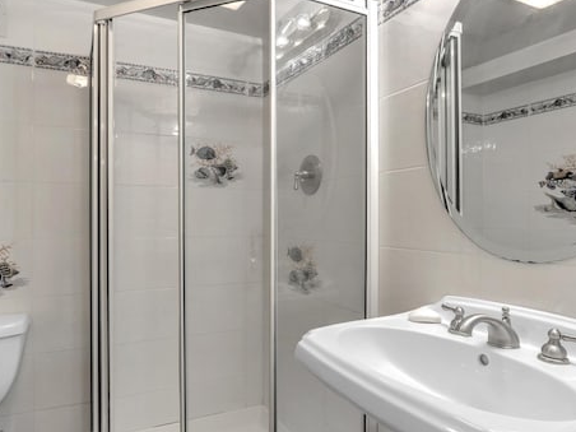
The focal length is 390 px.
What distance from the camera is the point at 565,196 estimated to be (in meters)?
0.86

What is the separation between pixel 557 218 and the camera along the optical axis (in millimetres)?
872

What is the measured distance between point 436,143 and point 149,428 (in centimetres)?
176

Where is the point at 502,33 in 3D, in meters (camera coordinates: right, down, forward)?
(0.51, -0.44, 0.98)

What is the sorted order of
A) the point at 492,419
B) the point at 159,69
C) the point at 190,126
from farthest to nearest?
the point at 159,69, the point at 190,126, the point at 492,419

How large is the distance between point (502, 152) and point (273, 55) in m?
0.68

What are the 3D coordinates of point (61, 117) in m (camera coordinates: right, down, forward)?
(-1.01, -0.44, 1.65)

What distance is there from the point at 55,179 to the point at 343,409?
150 centimetres

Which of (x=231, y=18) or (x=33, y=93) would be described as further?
(x=33, y=93)

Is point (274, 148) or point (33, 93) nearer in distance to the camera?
point (274, 148)

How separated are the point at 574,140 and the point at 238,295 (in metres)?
1.10

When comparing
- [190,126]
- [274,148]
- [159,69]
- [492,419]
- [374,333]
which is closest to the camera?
[492,419]

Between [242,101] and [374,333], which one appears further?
[242,101]

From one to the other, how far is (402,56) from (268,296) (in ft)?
2.82

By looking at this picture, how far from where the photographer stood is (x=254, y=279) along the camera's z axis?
56.3 inches

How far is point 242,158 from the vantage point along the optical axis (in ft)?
4.74

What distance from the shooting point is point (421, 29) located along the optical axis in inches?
46.6

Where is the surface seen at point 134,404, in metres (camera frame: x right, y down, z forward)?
(-0.73, 0.90, 1.79)

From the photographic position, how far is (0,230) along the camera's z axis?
5.06 feet

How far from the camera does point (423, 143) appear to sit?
1.19m

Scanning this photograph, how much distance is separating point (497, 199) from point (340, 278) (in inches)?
21.2

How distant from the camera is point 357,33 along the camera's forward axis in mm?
1323

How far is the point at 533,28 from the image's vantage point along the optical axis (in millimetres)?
923
